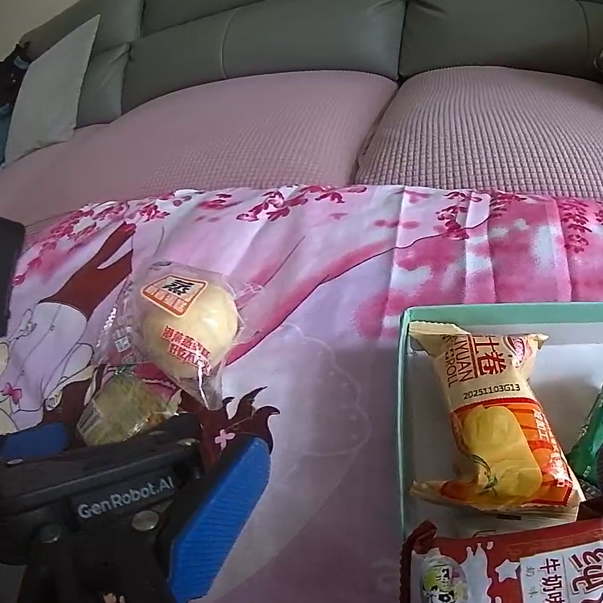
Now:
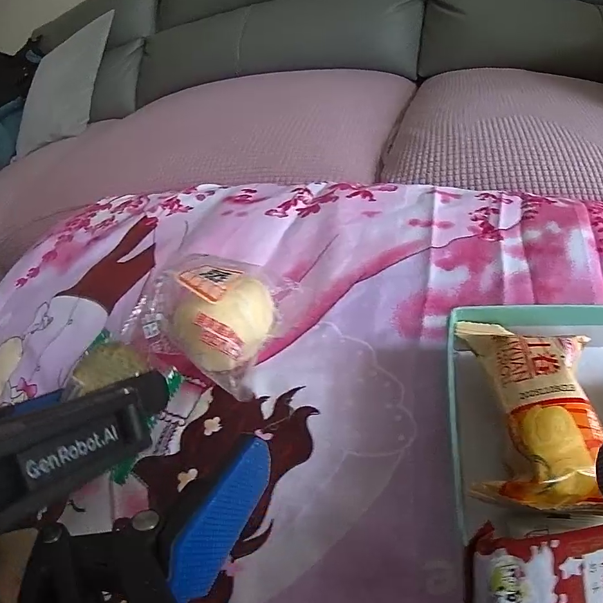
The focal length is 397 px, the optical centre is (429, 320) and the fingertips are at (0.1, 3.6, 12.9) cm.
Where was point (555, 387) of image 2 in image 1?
[500, 387]
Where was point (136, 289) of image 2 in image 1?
[113, 295]
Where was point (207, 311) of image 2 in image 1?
[173, 325]
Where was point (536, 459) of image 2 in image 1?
[475, 459]
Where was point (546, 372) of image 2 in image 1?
[492, 371]
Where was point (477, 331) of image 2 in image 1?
[429, 331]
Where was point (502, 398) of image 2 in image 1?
[448, 397]
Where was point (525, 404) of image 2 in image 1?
[468, 404]
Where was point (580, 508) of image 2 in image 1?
[525, 510]
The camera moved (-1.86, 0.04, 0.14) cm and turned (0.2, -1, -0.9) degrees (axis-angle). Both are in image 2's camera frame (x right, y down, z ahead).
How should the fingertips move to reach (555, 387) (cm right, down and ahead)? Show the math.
In image 1: (500, 387)
Lens distortion: too large to triangulate
Depth by eye ≈ 13.9 cm
Right of the camera ≈ 4.6 cm
Down from the camera ≈ 2.4 cm
Offset = (right, down, depth) - fingertips = (4.6, 2.4, 13.9) - (0.1, 3.6, 12.9) = (4.5, -1.2, 1.0) cm
If I closed now, would that point be between the fingertips? maybe
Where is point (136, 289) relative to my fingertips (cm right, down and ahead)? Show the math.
In image 1: (113, 295)
Lens distortion: too large to triangulate
Depth by eye ≈ 21.9 cm
Right of the camera ≈ -20.3 cm
Down from the camera ≈ -2.2 cm
Offset = (right, down, depth) - fingertips = (-20.3, -2.2, 21.9) - (0.1, 3.6, 12.9) = (-20.4, -5.8, 9.0) cm
If I closed now, would that point be between the fingertips? no
